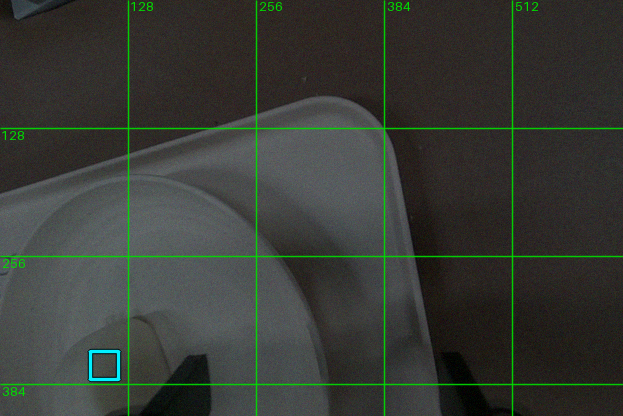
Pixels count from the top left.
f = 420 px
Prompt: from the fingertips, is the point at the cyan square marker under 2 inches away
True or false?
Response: False

